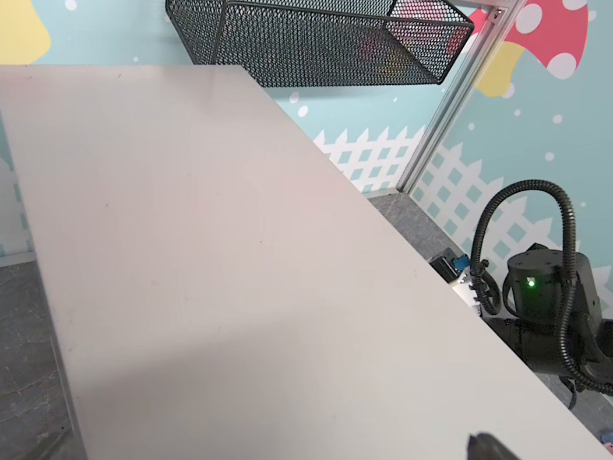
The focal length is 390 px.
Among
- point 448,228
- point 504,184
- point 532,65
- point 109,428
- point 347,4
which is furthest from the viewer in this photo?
point 448,228

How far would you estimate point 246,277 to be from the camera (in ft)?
0.665

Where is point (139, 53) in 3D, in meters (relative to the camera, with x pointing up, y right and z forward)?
(0.216, -0.220, 0.496)

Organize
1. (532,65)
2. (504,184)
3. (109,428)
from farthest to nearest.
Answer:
(504,184) → (532,65) → (109,428)

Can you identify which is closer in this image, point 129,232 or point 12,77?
point 129,232

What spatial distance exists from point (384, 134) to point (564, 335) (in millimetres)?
571

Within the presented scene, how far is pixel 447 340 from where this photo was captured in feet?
0.717

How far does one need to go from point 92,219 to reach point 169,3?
34.6 centimetres

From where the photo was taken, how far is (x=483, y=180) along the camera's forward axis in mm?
910

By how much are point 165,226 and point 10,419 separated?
0.384 meters

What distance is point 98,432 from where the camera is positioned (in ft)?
0.432

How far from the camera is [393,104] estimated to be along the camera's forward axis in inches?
33.20

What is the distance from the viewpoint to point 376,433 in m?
0.167

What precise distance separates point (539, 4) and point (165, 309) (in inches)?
34.89

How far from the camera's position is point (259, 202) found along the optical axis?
248 mm

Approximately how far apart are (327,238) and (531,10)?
781 millimetres

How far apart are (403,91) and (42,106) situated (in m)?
0.724

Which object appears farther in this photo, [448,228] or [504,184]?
[448,228]

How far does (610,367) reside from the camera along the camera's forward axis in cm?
40.3

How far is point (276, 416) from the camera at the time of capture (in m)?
0.158

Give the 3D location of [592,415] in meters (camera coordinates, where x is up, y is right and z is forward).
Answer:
(-0.295, 0.481, 0.710)

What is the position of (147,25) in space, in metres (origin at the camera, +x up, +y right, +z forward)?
(0.243, -0.203, 0.480)

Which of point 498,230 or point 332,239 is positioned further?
point 498,230
